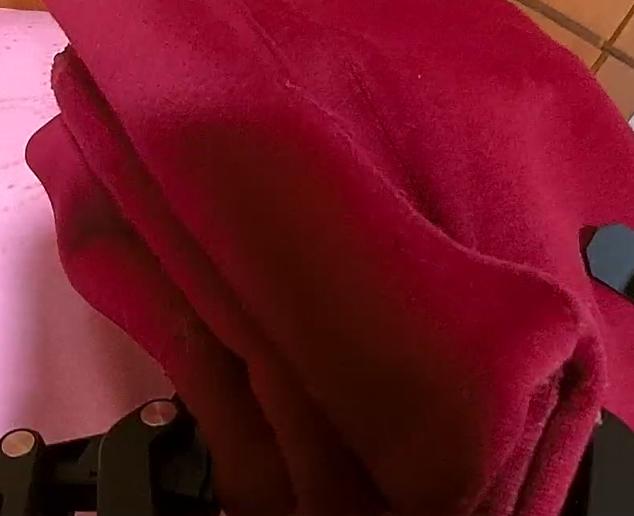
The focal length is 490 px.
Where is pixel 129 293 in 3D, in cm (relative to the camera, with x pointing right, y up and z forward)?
(-3.9, -0.8, 9.8)

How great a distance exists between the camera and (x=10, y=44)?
24.8 centimetres

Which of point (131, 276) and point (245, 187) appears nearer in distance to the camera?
point (245, 187)

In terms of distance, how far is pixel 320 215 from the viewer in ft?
0.245

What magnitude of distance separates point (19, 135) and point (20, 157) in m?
0.017

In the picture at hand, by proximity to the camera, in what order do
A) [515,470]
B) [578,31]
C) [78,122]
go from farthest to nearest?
[578,31] > [78,122] > [515,470]

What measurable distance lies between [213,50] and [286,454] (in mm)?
72

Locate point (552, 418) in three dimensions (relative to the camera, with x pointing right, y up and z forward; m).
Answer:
(0.037, -0.027, 0.070)

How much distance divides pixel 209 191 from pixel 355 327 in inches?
1.24

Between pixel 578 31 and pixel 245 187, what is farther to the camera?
pixel 578 31

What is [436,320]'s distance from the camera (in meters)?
0.068

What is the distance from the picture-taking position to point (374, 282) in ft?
0.236

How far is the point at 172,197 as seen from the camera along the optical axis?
0.267ft

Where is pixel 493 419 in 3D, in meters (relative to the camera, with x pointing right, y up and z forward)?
(0.024, -0.023, 0.063)

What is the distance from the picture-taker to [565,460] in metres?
0.066

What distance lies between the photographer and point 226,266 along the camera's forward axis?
7.9cm

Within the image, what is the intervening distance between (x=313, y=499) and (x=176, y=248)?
0.049 metres

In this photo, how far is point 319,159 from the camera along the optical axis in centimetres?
7.6

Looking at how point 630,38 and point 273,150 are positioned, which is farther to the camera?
point 630,38

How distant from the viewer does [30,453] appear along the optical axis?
72 mm

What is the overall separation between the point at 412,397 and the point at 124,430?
51 millimetres

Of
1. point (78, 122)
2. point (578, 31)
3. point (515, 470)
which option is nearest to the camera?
point (515, 470)

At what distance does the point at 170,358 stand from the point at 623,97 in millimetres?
1165
